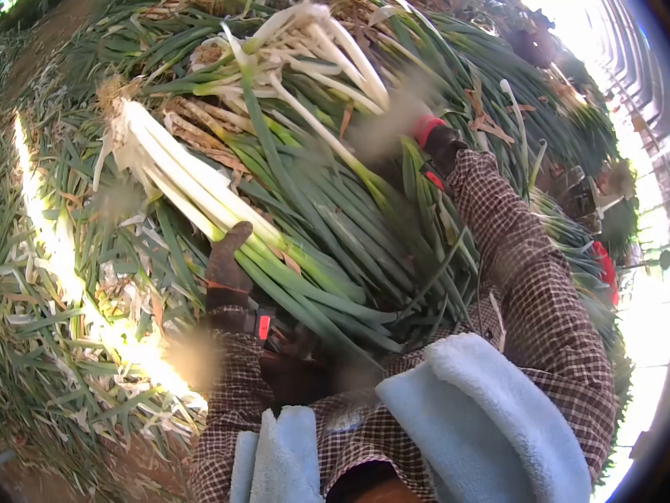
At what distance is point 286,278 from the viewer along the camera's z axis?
0.39 metres

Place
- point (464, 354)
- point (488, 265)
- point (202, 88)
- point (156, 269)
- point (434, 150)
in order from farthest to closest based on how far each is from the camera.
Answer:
point (156, 269)
point (202, 88)
point (434, 150)
point (488, 265)
point (464, 354)

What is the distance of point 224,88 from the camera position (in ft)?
1.46

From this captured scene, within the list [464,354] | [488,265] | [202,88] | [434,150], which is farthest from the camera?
[202,88]

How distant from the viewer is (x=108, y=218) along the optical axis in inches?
21.16

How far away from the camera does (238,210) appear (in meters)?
0.35

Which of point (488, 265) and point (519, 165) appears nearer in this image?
point (488, 265)

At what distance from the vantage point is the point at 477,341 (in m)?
0.20

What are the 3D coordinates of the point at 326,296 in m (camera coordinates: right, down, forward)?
(-0.014, 0.075, 0.426)

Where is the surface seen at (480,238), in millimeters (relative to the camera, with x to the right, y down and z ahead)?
(202, -15, 313)

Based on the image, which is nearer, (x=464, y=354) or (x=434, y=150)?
(x=464, y=354)

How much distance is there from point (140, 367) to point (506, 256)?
0.90 meters

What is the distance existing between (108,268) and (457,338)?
0.80 meters

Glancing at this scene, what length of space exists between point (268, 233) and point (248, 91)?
0.29m

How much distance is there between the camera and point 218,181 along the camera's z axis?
0.33 meters

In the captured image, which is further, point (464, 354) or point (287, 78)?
point (287, 78)

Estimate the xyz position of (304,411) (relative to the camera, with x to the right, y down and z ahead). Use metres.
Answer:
(-0.029, 0.178, 0.244)

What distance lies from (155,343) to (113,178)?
51.5 centimetres

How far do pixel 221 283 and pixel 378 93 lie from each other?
1.351ft

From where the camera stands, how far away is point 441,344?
20.6cm

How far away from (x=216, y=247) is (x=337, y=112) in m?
0.36

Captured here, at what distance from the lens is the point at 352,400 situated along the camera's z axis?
0.33m

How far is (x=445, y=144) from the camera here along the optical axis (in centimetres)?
33.2
